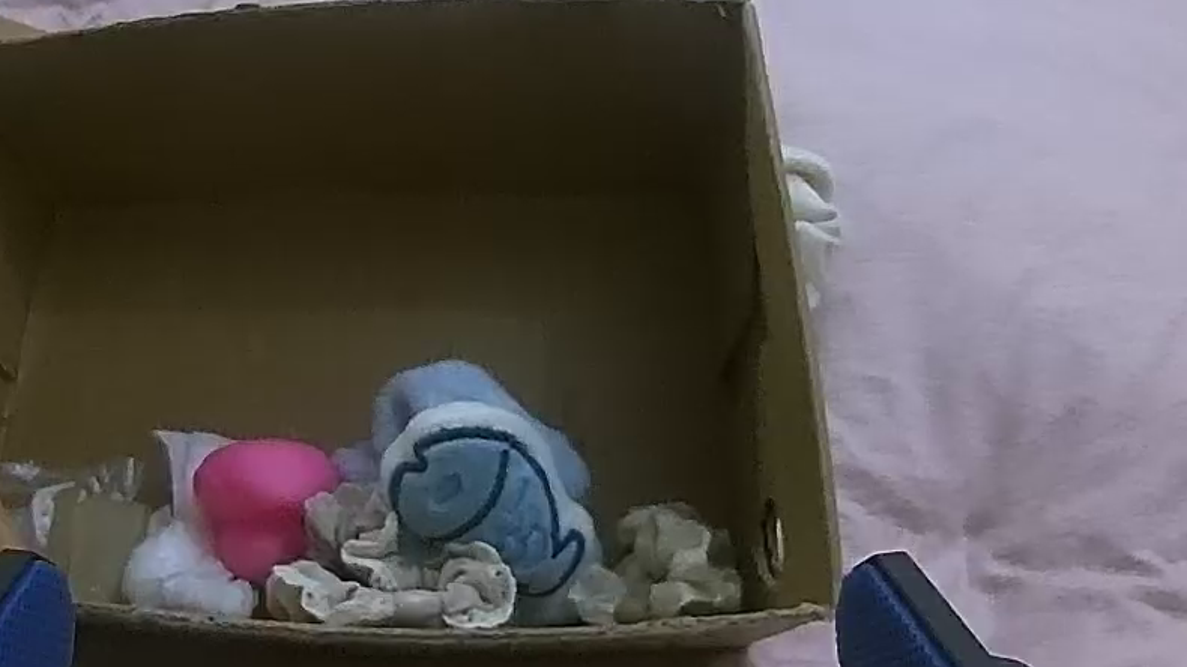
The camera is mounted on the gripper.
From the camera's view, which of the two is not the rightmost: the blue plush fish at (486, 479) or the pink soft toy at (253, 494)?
The pink soft toy
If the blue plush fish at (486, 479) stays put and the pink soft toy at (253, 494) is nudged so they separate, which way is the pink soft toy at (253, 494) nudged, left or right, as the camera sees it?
Left
